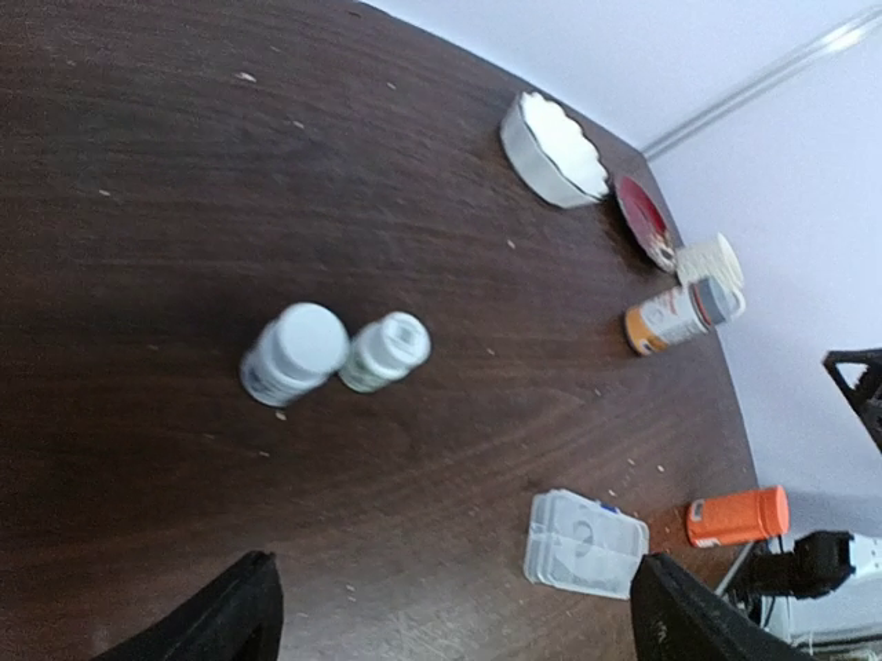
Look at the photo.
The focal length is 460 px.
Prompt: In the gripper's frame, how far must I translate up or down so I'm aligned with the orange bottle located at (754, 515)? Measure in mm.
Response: It's 228 mm down.

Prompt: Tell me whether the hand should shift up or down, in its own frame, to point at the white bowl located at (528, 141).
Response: Move the gripper up.

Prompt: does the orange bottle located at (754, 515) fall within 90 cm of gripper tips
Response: Yes.

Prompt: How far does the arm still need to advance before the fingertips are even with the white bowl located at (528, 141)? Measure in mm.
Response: Approx. 390 mm.

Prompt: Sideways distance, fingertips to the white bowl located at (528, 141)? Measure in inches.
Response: It's 2.6 in to the right.

